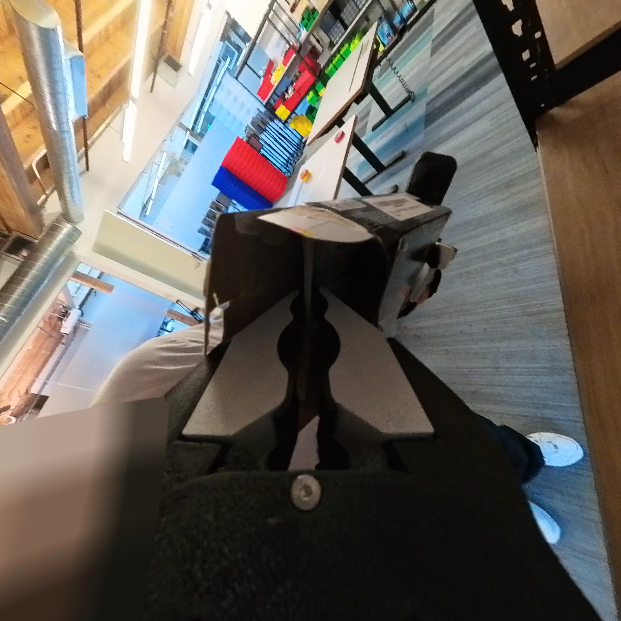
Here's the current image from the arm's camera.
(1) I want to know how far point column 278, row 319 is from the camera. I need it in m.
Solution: 0.106 metres
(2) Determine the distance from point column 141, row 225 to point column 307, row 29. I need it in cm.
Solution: 434.2 centimetres
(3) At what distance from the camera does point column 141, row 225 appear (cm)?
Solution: 480.2 centimetres
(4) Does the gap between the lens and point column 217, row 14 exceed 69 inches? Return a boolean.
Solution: true
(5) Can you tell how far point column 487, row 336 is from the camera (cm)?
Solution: 137.1 centimetres
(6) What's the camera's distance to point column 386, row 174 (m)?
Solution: 2.801 metres
